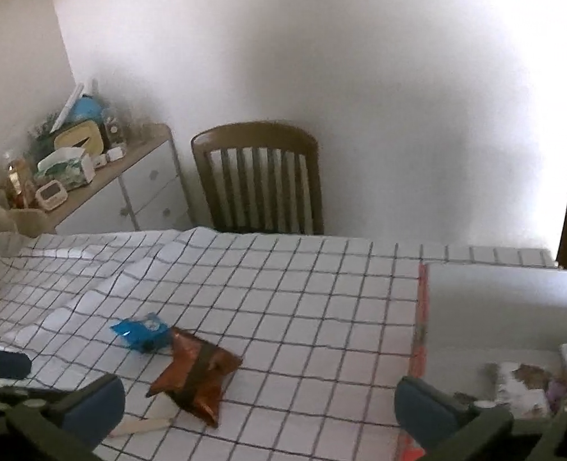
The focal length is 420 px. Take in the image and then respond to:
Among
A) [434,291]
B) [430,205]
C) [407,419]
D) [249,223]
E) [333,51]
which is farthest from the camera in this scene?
[249,223]

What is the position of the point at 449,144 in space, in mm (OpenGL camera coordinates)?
(478, 258, -1125)

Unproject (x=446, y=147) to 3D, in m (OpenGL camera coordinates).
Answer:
(0.469, 0.249, -1.133)

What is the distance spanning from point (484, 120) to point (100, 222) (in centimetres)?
108.0

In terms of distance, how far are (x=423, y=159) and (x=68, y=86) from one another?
1211mm

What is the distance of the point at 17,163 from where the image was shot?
87.2 centimetres

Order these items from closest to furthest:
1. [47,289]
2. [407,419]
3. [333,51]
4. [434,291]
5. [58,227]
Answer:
[407,419] → [434,291] → [47,289] → [58,227] → [333,51]

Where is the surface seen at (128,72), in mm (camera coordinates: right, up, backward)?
(-508, 543, -1268)

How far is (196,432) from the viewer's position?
14.76 inches

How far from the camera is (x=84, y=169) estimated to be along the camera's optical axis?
1.012 metres

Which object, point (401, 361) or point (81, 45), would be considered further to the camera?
point (81, 45)

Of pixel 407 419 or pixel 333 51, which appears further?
pixel 333 51

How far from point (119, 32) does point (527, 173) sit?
1.344 m

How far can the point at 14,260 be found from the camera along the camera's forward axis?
0.775 m

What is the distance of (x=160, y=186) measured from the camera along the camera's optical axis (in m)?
1.281

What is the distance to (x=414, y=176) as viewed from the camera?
120.7cm

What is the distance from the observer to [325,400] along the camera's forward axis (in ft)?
1.284

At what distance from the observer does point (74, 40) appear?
123.3cm

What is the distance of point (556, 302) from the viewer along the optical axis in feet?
1.179

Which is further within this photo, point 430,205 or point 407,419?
point 430,205

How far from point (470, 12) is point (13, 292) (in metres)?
1.244

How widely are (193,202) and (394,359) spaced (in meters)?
1.138

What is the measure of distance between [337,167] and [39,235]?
0.859 m
